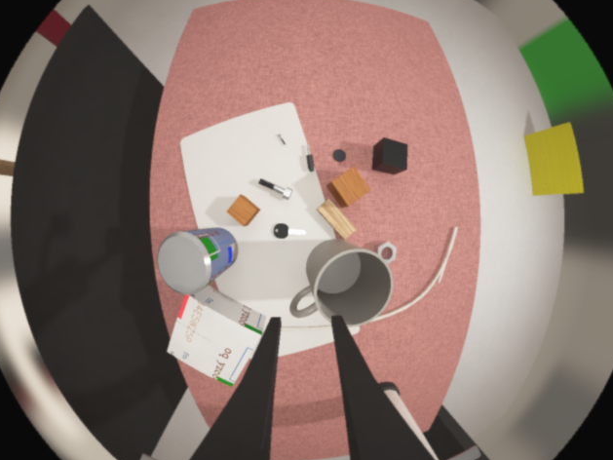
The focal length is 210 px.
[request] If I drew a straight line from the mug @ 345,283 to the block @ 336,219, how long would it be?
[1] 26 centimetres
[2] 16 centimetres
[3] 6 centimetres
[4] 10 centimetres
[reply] 4
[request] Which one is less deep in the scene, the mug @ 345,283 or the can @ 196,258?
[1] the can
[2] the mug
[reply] 1
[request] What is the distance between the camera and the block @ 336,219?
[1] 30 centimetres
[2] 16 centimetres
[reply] 1
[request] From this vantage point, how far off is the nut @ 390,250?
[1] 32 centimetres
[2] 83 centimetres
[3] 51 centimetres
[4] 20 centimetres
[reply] 1
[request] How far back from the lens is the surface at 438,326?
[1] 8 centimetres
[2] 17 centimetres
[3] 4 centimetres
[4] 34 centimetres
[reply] 4
